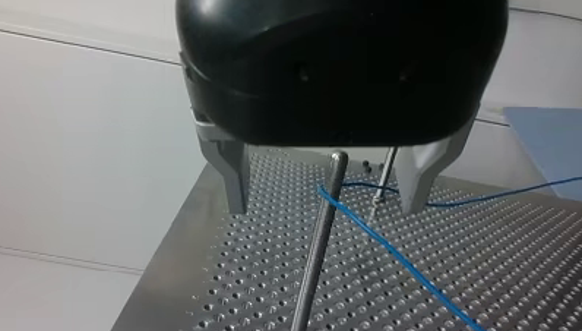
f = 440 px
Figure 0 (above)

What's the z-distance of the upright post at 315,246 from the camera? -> 29 cm or so.
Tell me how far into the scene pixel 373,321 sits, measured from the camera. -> 38 cm, roughly.
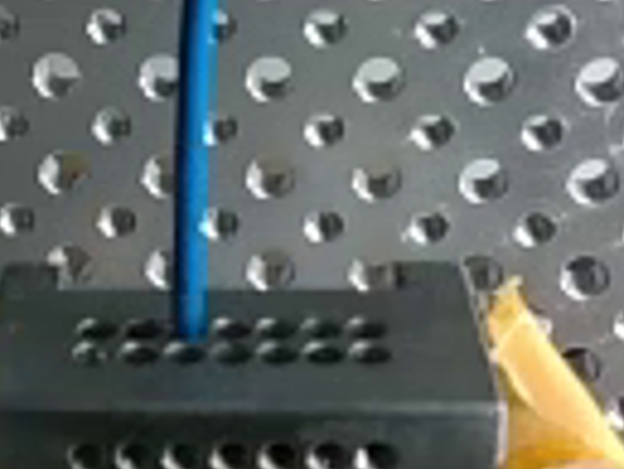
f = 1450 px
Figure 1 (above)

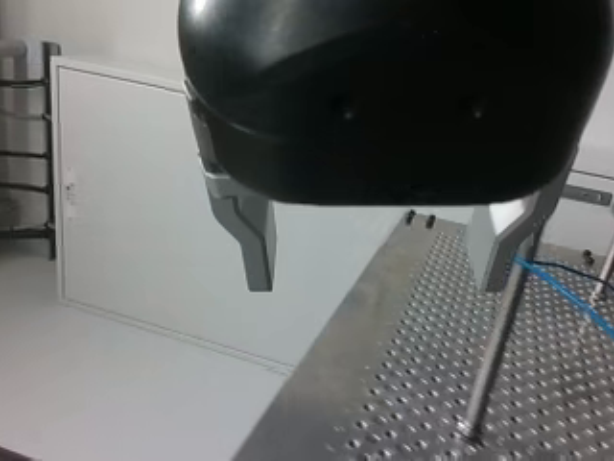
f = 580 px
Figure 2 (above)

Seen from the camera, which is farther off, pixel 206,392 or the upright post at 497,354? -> Pixel 206,392 lies farther out.
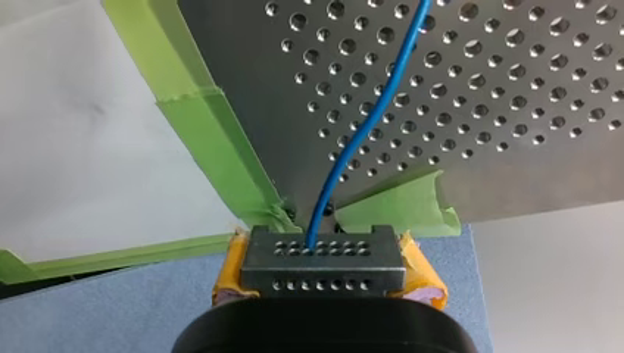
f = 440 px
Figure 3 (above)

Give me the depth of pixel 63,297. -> 44 cm.
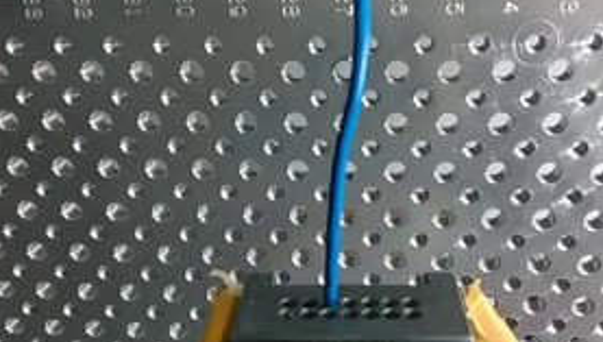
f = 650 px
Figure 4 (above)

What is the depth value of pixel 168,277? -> Estimated at 30 cm.
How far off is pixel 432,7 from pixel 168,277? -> Somewhere around 16 cm.
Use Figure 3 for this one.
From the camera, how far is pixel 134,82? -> It's roughly 26 cm from the lens.
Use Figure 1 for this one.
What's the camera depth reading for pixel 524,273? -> Around 29 cm.
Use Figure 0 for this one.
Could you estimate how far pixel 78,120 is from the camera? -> Estimated at 123 cm.
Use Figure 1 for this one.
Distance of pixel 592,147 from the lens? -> About 27 cm from the camera.
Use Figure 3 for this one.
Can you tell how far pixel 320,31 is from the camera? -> Depth: 23 cm.
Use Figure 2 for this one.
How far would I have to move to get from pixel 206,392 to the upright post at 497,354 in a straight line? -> They're about 122 cm apart.
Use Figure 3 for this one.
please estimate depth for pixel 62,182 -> Somewhere near 34 cm.
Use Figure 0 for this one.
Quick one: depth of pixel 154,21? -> Somewhere near 139 cm.
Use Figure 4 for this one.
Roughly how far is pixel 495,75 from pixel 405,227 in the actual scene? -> Close to 7 cm.
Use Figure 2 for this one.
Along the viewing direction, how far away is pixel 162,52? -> Roughly 170 cm.
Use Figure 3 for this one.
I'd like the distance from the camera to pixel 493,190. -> Estimated at 30 cm.
